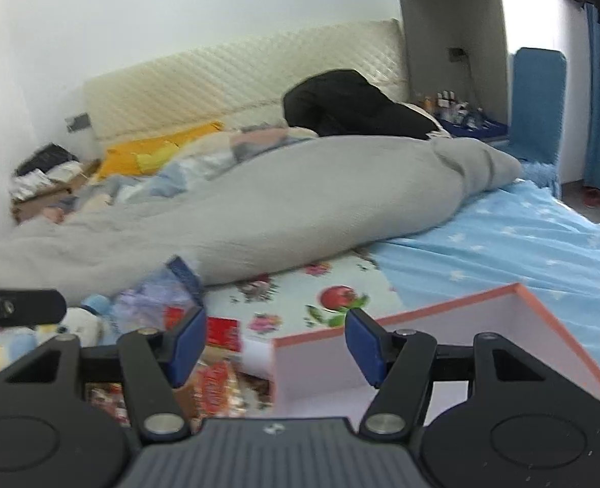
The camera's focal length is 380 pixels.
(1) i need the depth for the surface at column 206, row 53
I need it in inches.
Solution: 69.2 inches.
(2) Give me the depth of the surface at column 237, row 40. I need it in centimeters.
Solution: 175.8 centimeters.
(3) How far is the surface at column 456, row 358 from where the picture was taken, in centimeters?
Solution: 8.5 centimeters.
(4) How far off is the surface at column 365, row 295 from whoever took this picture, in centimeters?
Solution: 66.0 centimeters.
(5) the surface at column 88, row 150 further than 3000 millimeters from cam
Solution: Nope.
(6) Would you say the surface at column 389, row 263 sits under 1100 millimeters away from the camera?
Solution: Yep.
